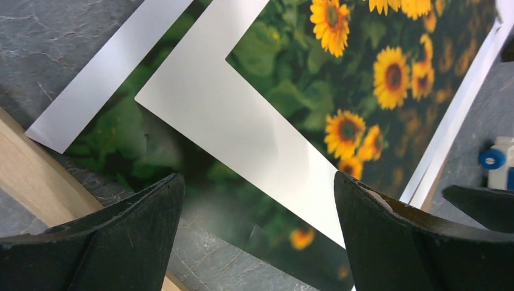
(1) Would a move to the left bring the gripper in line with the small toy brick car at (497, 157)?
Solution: no
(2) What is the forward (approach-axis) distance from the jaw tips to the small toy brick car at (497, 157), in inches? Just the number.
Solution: 5.1
